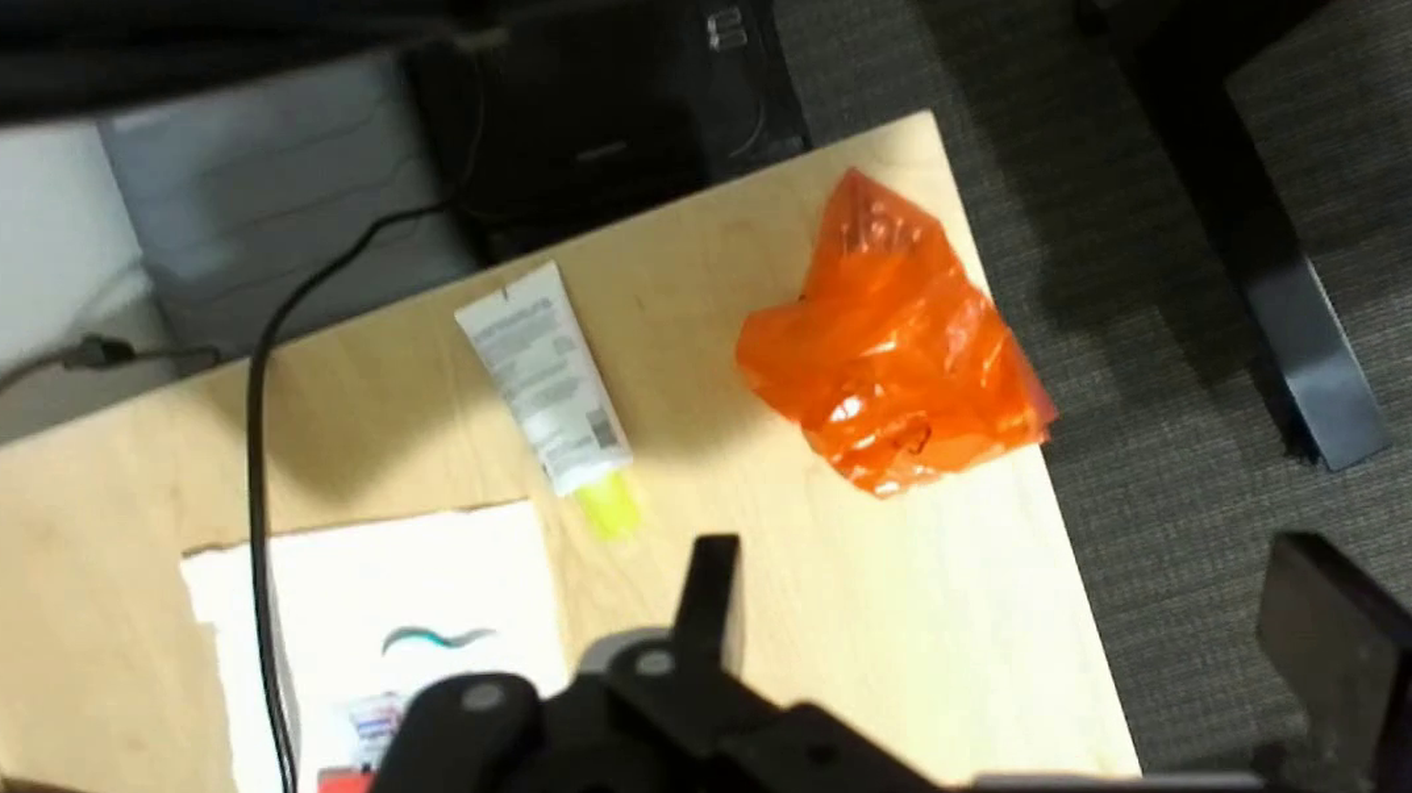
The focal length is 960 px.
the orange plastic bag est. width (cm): 12
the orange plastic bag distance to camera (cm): 41
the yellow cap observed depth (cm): 44
